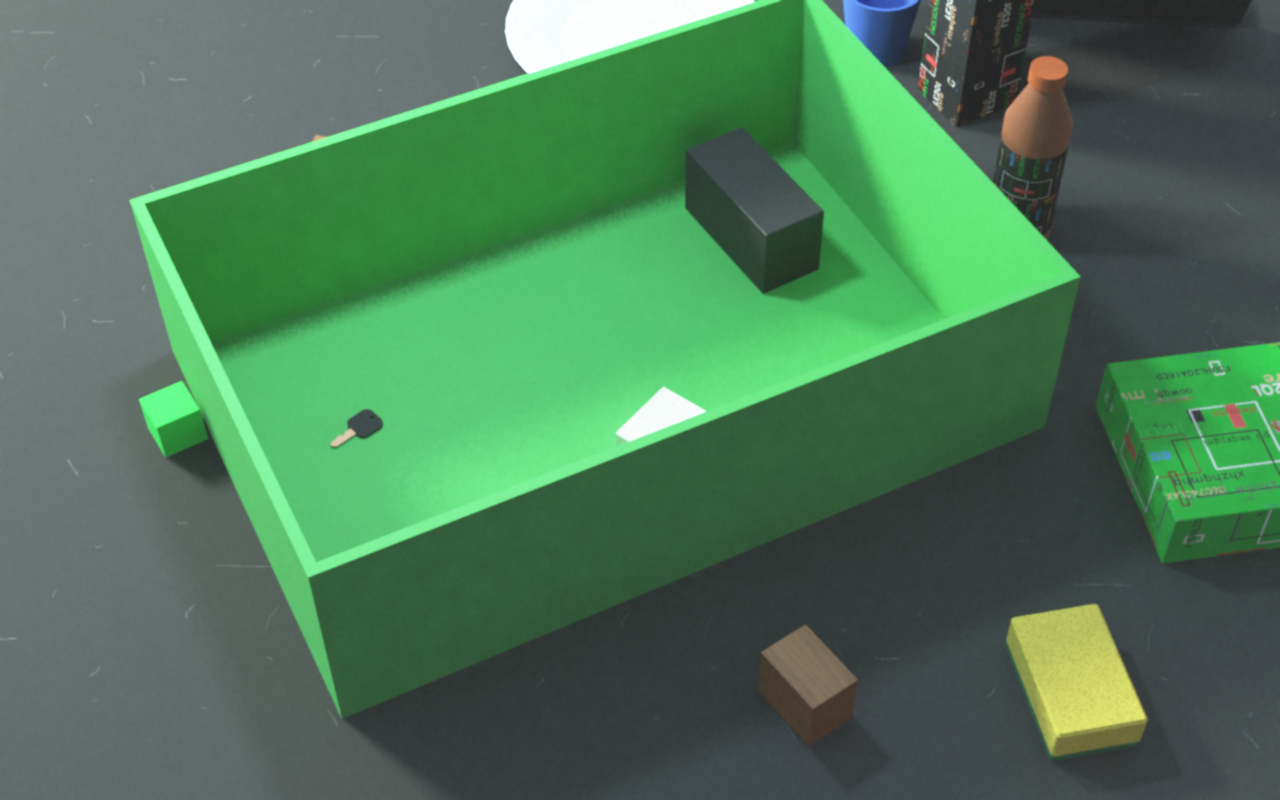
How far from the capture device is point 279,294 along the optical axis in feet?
5.126

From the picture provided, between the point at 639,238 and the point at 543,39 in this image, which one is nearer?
the point at 639,238

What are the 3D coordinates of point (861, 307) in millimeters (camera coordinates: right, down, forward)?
(188, -79, 1586)

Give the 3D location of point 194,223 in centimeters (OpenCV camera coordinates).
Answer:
(-35.0, -13.9, 146.9)

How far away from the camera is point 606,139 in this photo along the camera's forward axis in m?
1.614

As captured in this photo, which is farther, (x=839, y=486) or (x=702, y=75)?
(x=702, y=75)

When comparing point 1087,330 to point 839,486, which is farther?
point 1087,330

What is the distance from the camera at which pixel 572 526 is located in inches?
50.93

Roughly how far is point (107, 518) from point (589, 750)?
1.411ft

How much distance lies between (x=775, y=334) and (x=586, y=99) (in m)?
0.254

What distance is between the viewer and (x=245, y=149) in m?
1.731

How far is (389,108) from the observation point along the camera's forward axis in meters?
1.769

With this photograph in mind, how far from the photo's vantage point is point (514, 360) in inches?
60.97

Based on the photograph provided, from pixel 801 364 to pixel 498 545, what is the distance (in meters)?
0.380

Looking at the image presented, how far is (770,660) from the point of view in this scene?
1.297 meters

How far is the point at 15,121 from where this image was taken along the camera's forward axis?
176.0 cm

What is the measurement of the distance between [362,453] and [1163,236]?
0.725 m
